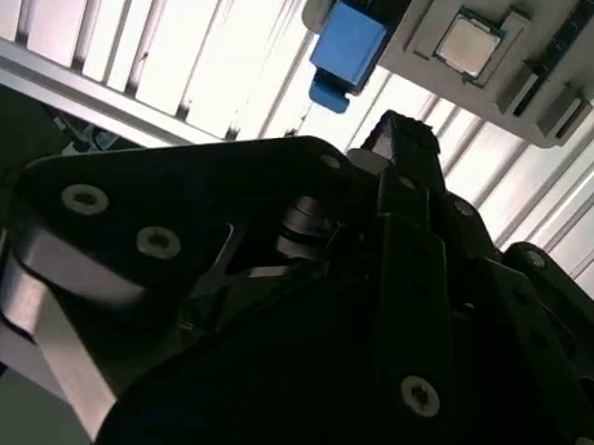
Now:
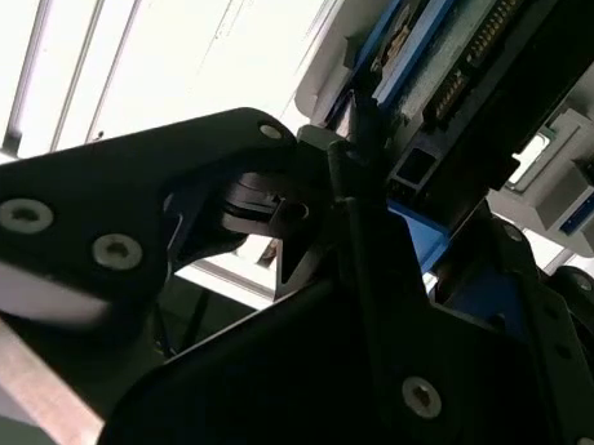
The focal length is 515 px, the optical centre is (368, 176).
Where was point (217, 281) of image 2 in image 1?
hidden
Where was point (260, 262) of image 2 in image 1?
hidden
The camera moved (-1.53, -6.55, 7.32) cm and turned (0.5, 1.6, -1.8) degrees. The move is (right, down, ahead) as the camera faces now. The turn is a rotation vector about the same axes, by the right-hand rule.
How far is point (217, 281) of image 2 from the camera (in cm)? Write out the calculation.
Same point in image 1: hidden, so can't triangulate
Estimated depth ≈ 33.7 cm
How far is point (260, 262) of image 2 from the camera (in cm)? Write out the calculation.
Same point in image 1: hidden, so can't triangulate
Estimated depth ≈ 33.2 cm
